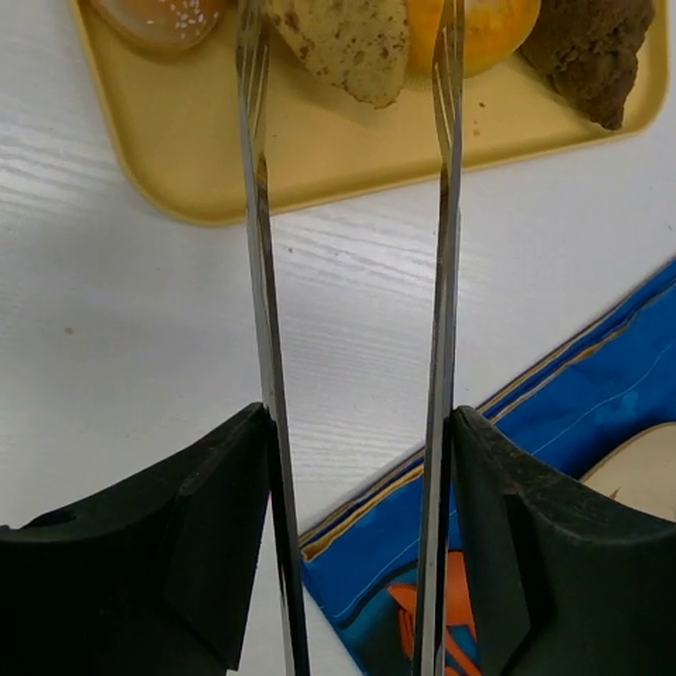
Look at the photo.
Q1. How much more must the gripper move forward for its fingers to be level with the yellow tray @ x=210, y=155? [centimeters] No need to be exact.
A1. 12 cm

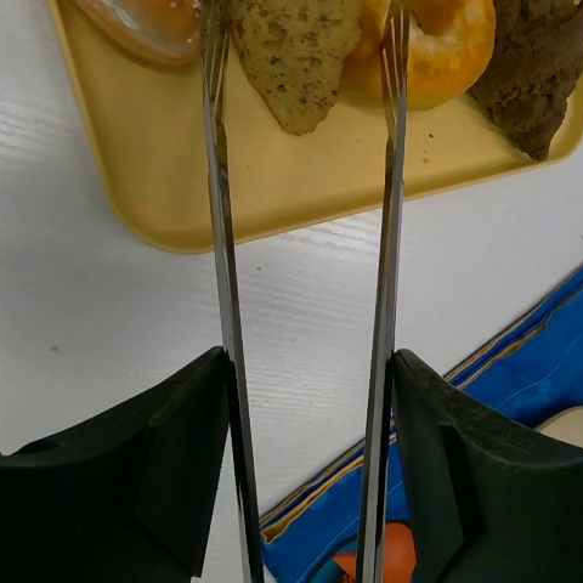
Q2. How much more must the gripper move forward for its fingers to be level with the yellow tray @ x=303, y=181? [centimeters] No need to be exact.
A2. 11 cm

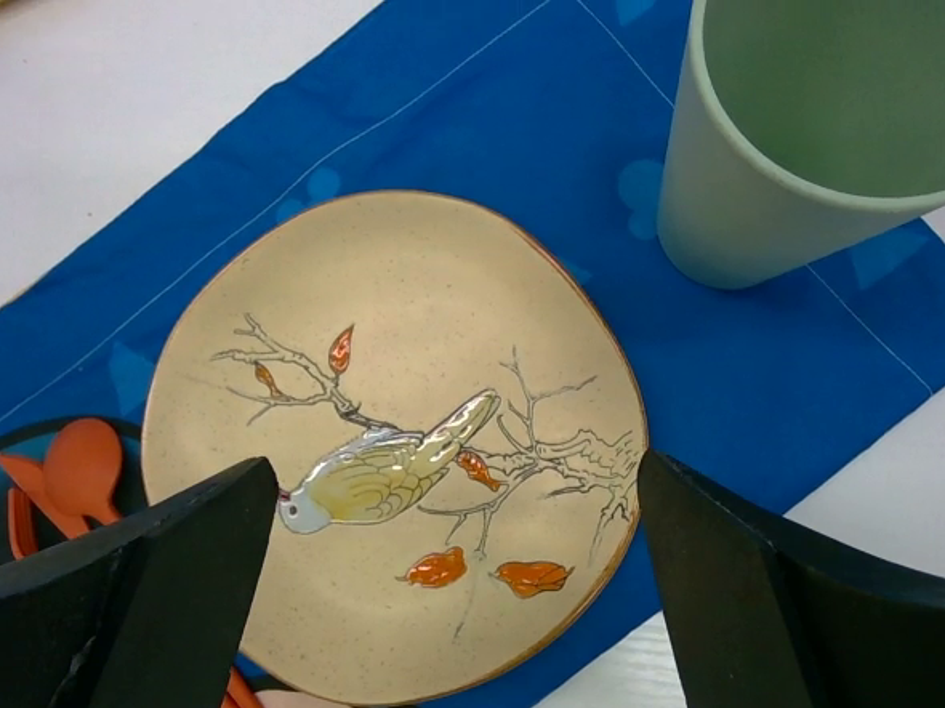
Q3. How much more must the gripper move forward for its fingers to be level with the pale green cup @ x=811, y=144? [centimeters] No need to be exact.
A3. 14 cm

